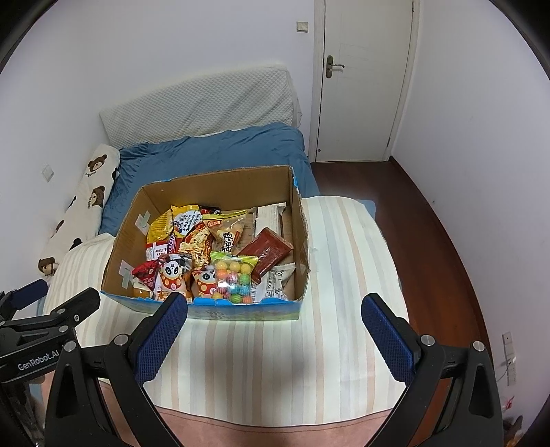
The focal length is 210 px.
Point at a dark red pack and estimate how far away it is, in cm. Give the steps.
Pixel: (272, 251)
Opposite edges: (251, 241), (274, 265)
Apparent span = √((274 − 251)² + (265 − 241)²) = 33 px
True span ≈ 5.8 cm
Distance = focal length × true span / apparent span = 210 × 5.8 / 33 = 36.9 cm
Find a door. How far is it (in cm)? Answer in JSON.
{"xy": [364, 79], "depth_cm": 122.8}
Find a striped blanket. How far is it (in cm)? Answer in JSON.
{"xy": [344, 275], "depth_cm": 35.2}
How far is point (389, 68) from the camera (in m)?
1.114
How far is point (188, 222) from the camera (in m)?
0.409
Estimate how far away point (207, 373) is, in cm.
27.4
